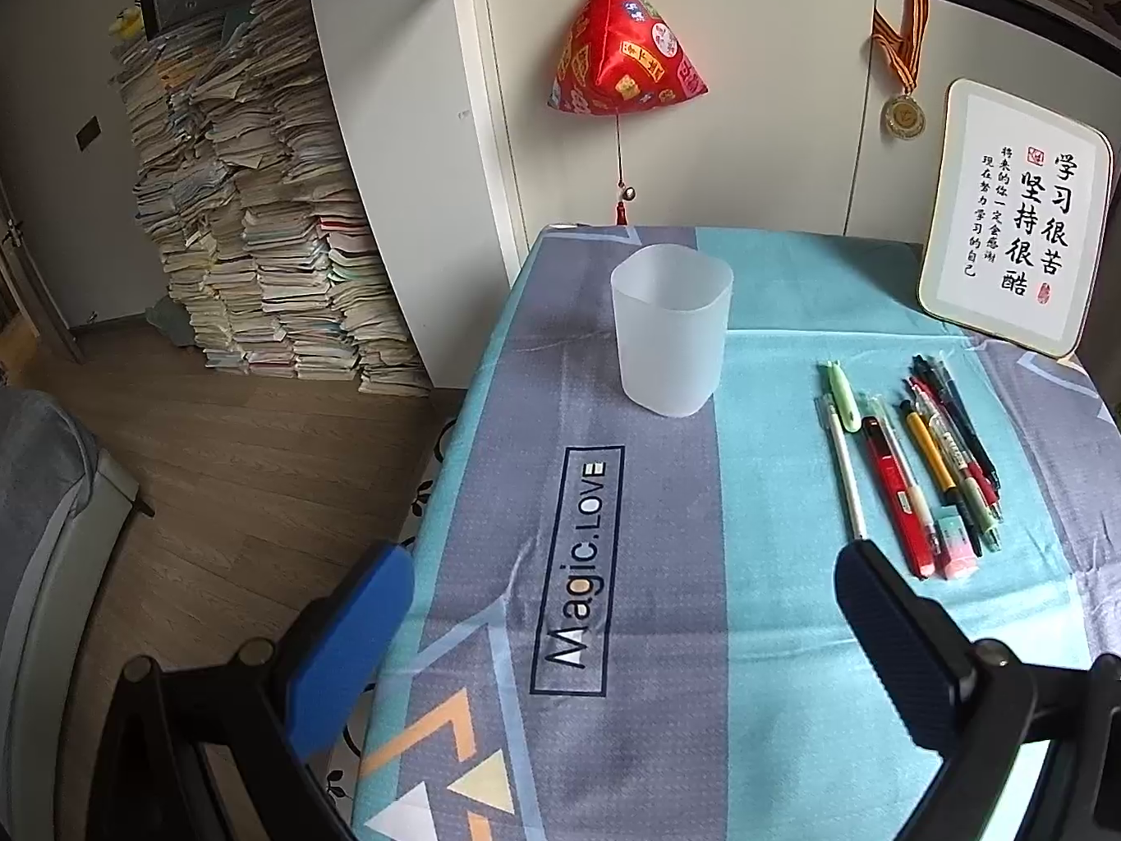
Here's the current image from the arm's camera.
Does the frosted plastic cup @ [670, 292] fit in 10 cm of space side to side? yes
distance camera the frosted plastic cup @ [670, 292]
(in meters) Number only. 0.340
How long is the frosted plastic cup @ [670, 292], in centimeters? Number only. 11.5
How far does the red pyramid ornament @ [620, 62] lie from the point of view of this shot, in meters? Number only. 0.454
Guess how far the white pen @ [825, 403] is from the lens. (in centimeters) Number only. 35.2
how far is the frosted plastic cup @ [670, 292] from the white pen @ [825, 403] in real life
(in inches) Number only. 5.5
